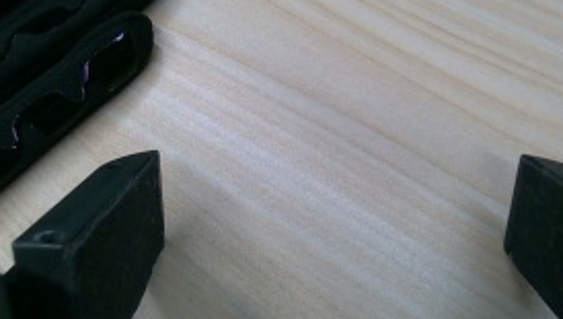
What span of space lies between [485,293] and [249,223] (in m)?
0.055

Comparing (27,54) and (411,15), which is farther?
(411,15)

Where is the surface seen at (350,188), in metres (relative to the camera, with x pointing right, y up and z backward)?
(0.017, -0.007, -0.110)

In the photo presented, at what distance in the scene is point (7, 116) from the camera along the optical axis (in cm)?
10.9

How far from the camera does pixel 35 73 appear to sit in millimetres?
117

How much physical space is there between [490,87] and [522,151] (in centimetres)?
2.1

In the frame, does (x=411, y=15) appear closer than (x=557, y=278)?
No

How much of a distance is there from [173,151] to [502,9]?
0.357ft

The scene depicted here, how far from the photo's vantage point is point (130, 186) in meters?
0.073

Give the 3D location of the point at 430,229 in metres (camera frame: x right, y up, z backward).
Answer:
(0.035, -0.016, -0.105)

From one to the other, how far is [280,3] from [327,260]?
3.21 inches

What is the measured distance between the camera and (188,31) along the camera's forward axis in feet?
0.440

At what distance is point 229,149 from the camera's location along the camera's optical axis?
0.379 ft

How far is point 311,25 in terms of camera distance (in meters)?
0.134

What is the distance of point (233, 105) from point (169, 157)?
0.86 inches

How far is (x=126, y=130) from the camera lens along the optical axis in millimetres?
119

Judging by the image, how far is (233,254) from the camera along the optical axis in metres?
0.103

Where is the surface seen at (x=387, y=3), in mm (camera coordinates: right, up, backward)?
(33, 49, -138)

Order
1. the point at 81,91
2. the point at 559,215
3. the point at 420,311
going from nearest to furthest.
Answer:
the point at 559,215 → the point at 420,311 → the point at 81,91

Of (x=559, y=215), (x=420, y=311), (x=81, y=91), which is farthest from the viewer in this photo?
(x=81, y=91)

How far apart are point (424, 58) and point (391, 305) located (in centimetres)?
7.0

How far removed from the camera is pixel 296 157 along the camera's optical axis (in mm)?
114

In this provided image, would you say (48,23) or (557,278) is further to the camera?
(48,23)
